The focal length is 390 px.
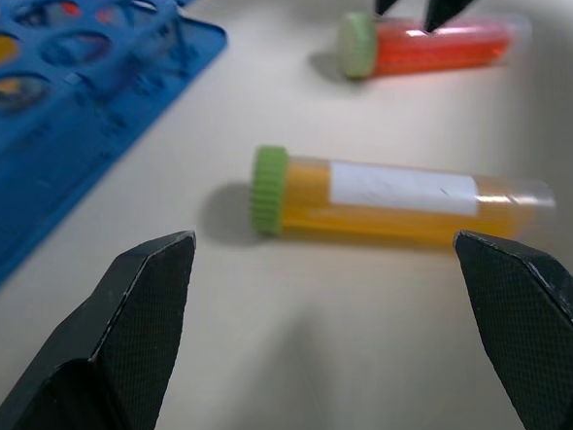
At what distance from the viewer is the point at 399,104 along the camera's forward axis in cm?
20.7

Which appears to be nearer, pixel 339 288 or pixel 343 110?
pixel 339 288

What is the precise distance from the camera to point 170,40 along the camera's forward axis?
20.4 centimetres

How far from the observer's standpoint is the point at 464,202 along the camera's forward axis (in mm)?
143

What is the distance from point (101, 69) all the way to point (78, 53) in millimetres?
22

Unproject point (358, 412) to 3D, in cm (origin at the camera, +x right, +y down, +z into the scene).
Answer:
(2.2, 6.1, 11.9)

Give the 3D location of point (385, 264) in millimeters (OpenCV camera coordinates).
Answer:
(38, 19, 148)

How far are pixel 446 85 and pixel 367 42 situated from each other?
5.2cm

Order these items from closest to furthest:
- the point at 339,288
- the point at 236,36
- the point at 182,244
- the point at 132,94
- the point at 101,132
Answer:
the point at 182,244 < the point at 339,288 < the point at 101,132 < the point at 132,94 < the point at 236,36

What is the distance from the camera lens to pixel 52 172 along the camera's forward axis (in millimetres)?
153

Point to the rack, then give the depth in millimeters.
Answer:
[67,111], 151 millimeters

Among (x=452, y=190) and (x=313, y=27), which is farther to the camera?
(x=313, y=27)

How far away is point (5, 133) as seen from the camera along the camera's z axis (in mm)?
133

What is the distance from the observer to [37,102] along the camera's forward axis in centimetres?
14.4

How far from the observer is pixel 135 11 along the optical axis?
19.4cm

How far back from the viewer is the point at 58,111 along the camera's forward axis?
0.15 m

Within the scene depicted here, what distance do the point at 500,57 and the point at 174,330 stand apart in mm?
247

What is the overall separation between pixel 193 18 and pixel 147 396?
0.24 meters

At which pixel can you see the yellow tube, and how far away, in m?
(396, 200), 0.145 m

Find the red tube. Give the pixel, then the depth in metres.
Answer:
[431,45], 0.216 metres
